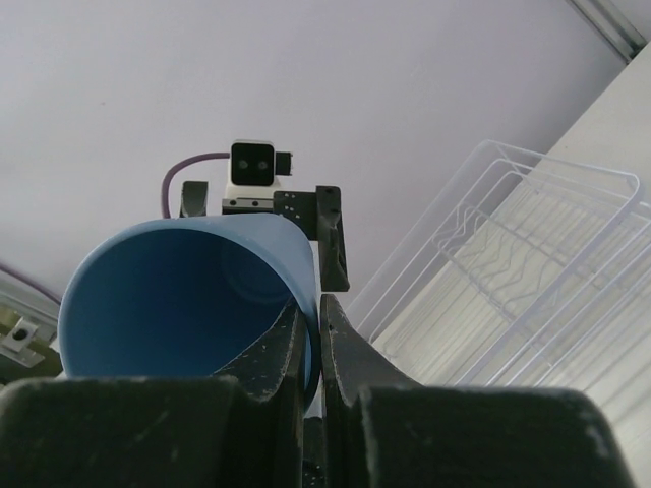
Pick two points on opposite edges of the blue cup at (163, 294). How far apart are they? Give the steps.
True span ≈ 7.9 cm
Endpoints: (69, 283), (317, 312)
Span in the image = √((317 - 69)² + (312 - 283)²) = 250 px
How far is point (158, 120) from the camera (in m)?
0.669
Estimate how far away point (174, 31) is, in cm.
61.2
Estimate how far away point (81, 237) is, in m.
0.751
